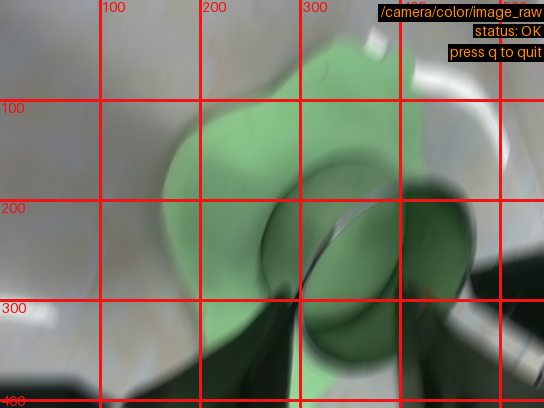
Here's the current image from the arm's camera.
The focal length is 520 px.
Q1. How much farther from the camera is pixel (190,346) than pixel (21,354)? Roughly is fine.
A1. Estimated 0.03 metres.

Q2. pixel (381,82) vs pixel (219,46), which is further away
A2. Probably pixel (381,82).

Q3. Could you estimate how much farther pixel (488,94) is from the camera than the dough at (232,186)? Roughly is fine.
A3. Close to 0.05 metres.

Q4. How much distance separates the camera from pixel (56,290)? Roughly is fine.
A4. It's about 0.15 metres away.

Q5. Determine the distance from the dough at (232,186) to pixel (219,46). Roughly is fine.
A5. I get 0.04 metres.

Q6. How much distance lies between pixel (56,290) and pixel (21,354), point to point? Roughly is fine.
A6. About 0.02 metres.

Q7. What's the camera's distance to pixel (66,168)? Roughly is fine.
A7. Its depth is about 0.14 metres.

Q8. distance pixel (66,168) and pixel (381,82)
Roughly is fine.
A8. I get 0.10 metres.

